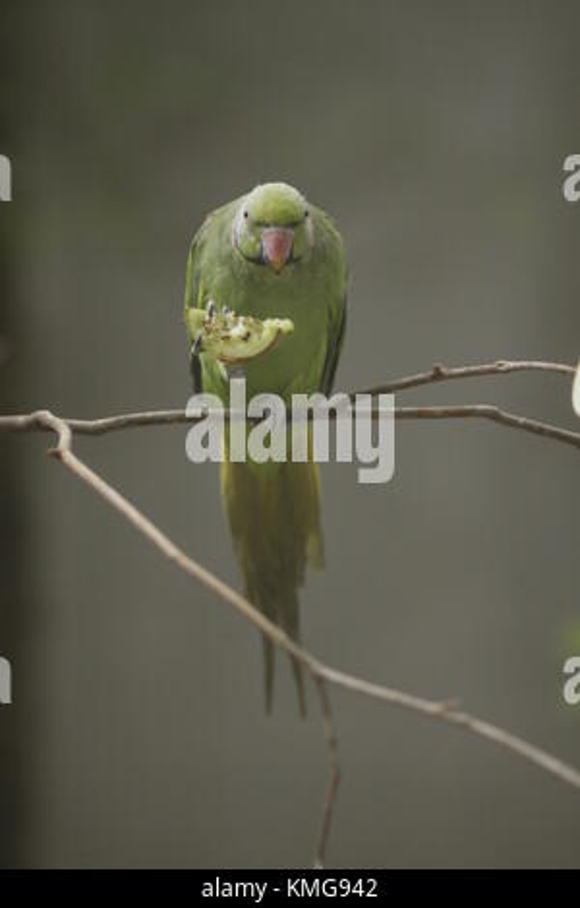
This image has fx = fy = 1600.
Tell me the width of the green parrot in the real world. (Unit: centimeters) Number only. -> 9.9
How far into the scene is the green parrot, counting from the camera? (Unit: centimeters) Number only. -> 114.4
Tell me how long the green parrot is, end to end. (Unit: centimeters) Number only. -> 37.0
